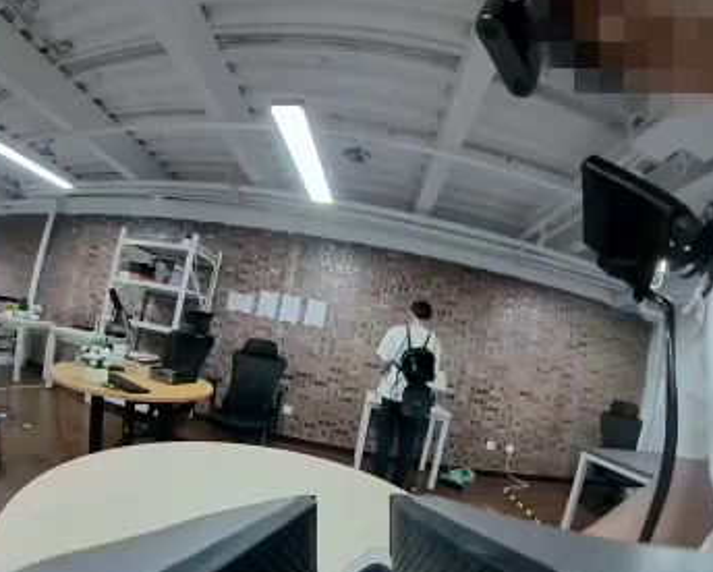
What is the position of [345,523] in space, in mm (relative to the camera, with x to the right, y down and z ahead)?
(-25, 452, 492)

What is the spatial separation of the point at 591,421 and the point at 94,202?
551.9 centimetres

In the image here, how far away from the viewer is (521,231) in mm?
2638

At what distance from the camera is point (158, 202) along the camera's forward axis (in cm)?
284.3

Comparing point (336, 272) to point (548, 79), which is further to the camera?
point (336, 272)

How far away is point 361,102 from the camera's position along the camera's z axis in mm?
1732

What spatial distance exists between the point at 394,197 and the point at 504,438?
7.522 ft

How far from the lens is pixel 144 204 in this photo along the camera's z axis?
9.347 feet

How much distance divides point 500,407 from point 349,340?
4.668ft

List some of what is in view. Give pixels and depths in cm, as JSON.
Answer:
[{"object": "table", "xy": [123, 492], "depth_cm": 42.3}]

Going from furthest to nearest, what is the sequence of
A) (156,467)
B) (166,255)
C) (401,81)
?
1. (166,255)
2. (401,81)
3. (156,467)

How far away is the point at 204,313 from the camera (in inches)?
73.49

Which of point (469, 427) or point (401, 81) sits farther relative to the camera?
point (469, 427)

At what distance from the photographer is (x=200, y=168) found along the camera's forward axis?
9.183 feet

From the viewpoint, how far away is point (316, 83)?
1.651m

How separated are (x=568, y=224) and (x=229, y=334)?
9.563 feet

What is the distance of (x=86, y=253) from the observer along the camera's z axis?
2841mm

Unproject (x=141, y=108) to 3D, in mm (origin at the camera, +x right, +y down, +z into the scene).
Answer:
(-1530, -1347, 1966)
